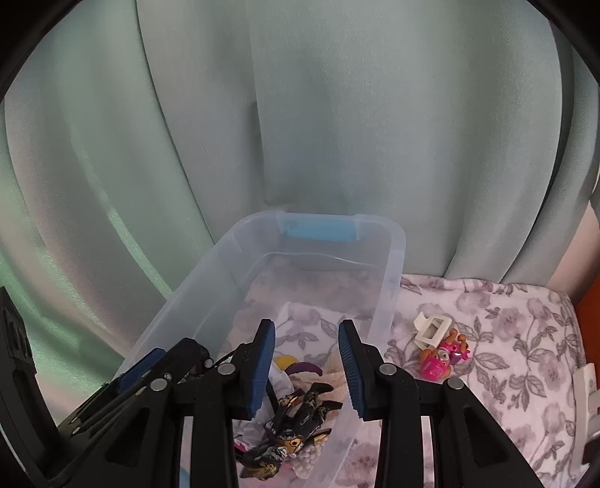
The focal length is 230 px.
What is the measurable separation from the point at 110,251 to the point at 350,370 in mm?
291

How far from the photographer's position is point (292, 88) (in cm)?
17.9

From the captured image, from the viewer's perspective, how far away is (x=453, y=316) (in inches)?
11.25

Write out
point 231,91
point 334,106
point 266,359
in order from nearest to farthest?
point 266,359 → point 334,106 → point 231,91

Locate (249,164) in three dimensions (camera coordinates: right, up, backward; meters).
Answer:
(-0.066, 0.134, -0.280)

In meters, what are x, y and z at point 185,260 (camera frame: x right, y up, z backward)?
(-0.177, 0.010, -0.329)

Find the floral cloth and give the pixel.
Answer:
(518, 338)

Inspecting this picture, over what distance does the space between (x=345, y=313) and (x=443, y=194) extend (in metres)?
0.220

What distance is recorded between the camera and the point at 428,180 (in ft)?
0.736

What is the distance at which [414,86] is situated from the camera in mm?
148

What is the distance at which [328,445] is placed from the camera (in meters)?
0.098

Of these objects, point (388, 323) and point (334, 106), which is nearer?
point (388, 323)

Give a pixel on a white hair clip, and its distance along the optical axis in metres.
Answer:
[431, 330], 0.260 metres

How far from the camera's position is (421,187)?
23.3 cm

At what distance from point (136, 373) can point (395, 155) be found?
30.9 cm

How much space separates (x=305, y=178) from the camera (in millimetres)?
268

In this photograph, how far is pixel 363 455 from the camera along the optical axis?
19.4 centimetres

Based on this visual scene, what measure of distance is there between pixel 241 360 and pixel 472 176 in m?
0.276

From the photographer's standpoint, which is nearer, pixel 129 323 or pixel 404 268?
pixel 129 323

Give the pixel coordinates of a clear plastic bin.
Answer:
(390, 263)
